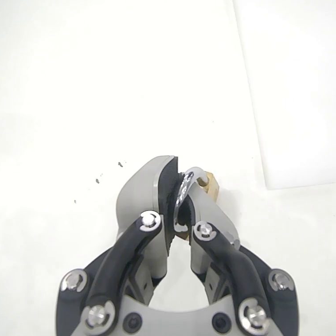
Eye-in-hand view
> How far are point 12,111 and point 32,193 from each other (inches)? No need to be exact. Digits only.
3
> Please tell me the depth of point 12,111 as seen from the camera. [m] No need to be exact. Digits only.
0.19
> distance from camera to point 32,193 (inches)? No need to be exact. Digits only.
7
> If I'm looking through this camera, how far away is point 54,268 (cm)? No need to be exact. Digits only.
17
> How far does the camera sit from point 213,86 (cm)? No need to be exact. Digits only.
17
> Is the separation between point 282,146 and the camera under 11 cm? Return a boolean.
false
